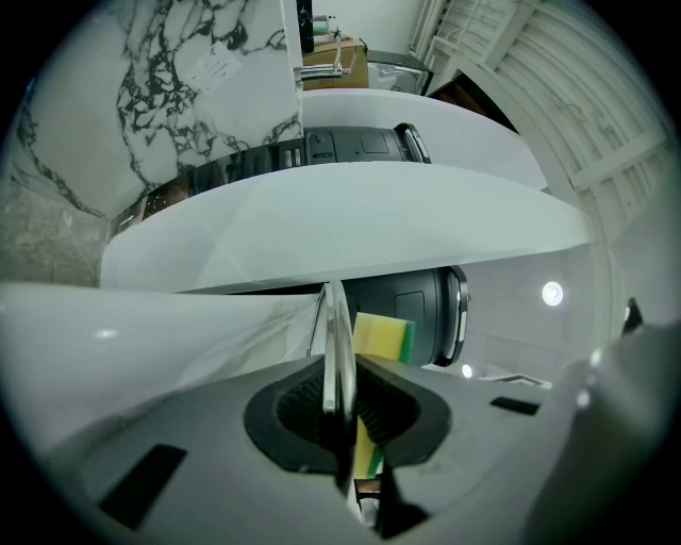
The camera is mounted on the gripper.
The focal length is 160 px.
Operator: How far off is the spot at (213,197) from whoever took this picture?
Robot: 26.4 centimetres
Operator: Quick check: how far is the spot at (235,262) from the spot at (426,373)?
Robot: 29.9 centimetres
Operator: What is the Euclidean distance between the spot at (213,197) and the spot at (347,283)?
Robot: 45.1 centimetres
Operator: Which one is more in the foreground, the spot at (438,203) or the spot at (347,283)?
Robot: the spot at (438,203)
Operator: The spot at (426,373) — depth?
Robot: 7.0 centimetres
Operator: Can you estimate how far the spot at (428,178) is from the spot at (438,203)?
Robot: 6.3 centimetres
